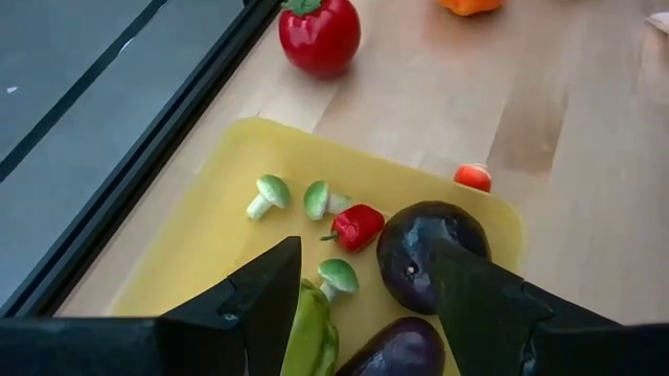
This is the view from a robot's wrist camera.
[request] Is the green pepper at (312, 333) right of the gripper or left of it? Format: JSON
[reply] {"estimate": "left"}
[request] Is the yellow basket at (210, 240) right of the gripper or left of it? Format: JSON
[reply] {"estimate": "left"}
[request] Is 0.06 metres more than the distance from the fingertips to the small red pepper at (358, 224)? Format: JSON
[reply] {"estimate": false}
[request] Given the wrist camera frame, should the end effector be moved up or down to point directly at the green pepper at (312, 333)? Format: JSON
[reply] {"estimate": "down"}
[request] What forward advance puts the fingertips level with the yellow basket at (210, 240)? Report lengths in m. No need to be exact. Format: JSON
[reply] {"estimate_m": 0.13}
